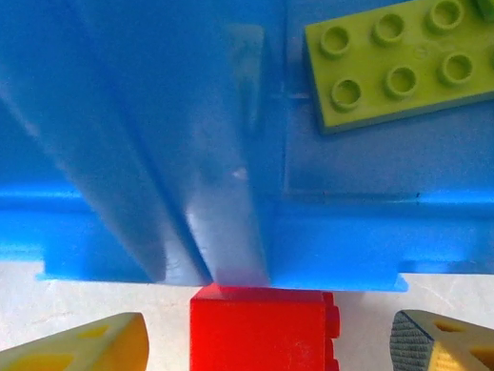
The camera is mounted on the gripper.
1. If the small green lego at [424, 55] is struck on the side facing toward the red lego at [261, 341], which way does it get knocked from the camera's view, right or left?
right
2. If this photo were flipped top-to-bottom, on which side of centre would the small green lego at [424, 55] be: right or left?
right
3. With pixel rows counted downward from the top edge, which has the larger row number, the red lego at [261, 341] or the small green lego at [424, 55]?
the red lego
